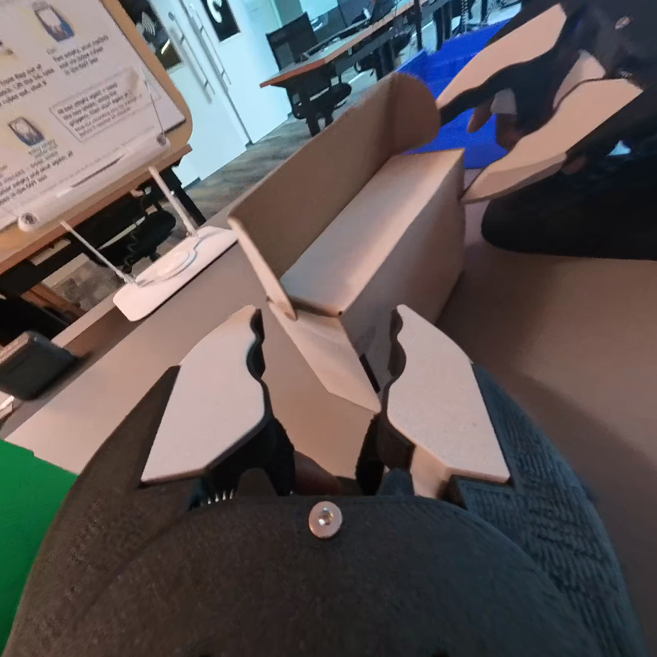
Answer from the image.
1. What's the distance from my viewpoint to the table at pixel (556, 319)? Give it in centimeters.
The table at pixel (556, 319) sits about 19.6 centimeters away.
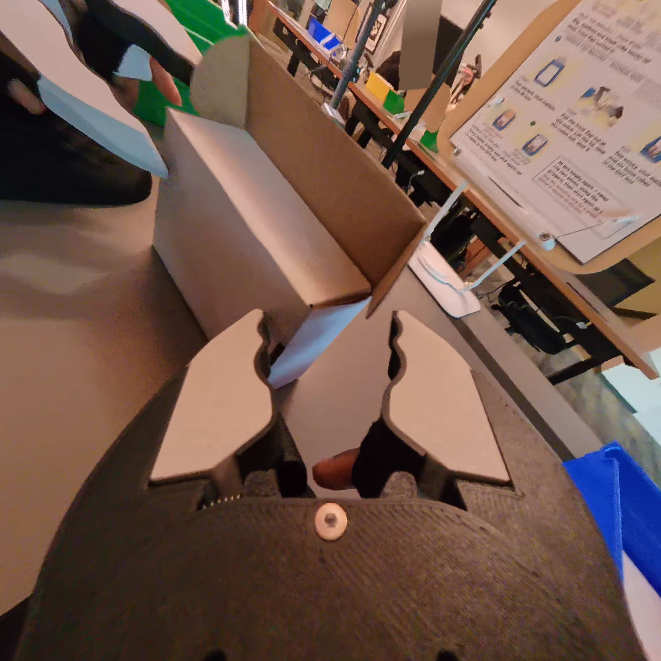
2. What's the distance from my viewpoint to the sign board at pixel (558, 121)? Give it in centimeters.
The sign board at pixel (558, 121) sits about 38.4 centimeters away.
